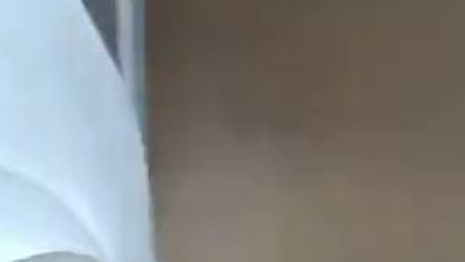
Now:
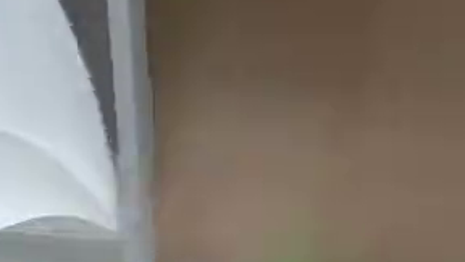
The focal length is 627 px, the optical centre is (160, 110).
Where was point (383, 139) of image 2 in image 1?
[344, 183]
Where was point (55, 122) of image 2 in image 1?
[74, 165]
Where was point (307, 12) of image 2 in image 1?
[277, 78]
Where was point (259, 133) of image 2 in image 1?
[242, 177]
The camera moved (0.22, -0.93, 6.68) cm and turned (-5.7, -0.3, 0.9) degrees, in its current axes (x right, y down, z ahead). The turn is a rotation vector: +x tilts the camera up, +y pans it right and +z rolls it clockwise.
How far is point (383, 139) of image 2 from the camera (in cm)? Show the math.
Same point in image 1: (344, 183)
Lens distortion: small
Without the rotation = (344, 183) rotated by (5.7, 0.3, -0.9) degrees = (347, 117)
Disparity in x = 347 - 383 = -36 px
Pixels from centre = 347 - 160 = 187 px
Depth = (focal length × move right - pixels from centre × move ahead) / disparity = (627 × 0.22 - 187 × 6.68) / (-36) = (137.94 - 1249.16) / (-36) = -1111.22 / (-36) = 30.9 cm
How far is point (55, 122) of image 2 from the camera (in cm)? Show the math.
Same point in image 1: (74, 165)
Lens distortion: small
Without the rotation = (74, 165) rotated by (5.7, 0.3, -0.9) degrees = (78, 104)
Disparity in x = 78 - 55 = 23 px
Pixels from centre = 78 - 160 = -82 px
Depth = (focal length × move right - pixels from centre × move ahead) / disparity = (627 × 0.22 - (-82) × 6.68) / 23 = (137.94 - (-547.76)) / 23 = 685.7 / 23 = 29.8 cm
